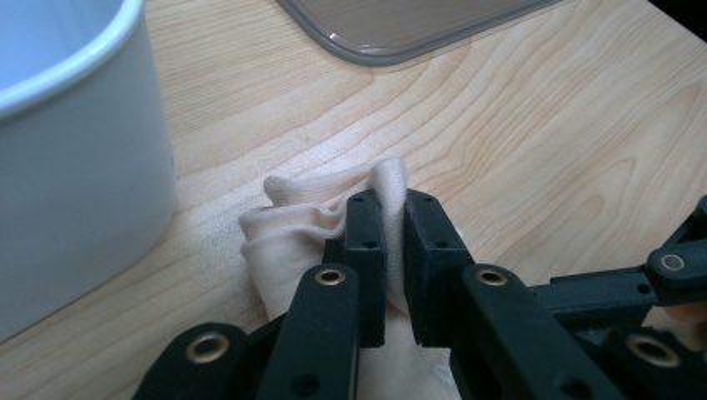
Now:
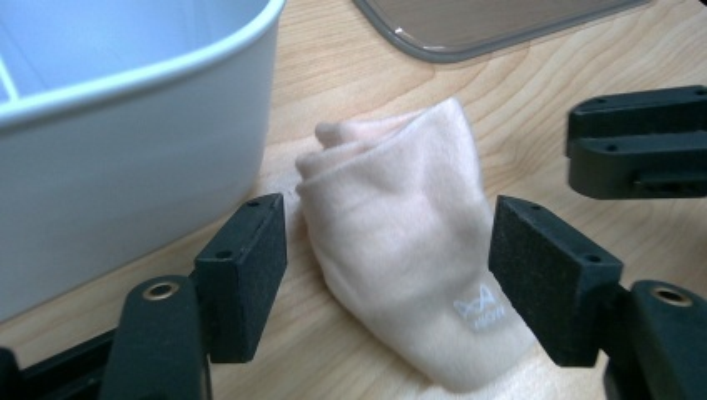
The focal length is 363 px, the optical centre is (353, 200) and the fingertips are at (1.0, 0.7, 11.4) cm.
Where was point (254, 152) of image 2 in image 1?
[158, 191]
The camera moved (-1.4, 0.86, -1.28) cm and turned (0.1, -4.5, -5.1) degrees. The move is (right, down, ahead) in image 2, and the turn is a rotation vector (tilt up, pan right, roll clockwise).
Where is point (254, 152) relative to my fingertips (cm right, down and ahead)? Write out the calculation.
In image 1: (158, 191)
Lens distortion: small
With the camera's turn undone = (158, 191) rotated by (-0.1, 4.5, 5.1) degrees = (195, 177)
Parallax in x = 195 - 254 = -59 px
Pixels from centre = 195 - 353 = -158 px
Depth = (focal length · move right - pixels from centre · move ahead) / parallax = (363 · (-1.4) - (-158) · (-1.28)) / (-59) = (-508.2 - 202.24) / (-59) = -710.44 / (-59) = 12.0 cm
Right of the camera = (x - centre x) · depth / focal length = (254 - 353) · 12.0 / 363 = -3.3 cm
Down from the camera = (y - centre y) · depth / focal length = (152 - 200) · 12.0 / 363 = -1.6 cm
Offset = (right, down, depth) - fingertips = (-3.3, -1.6, 12.0) - (1.0, 0.7, 11.4) = (-4.3, -2.3, 0.6) cm
Between the fingers? no
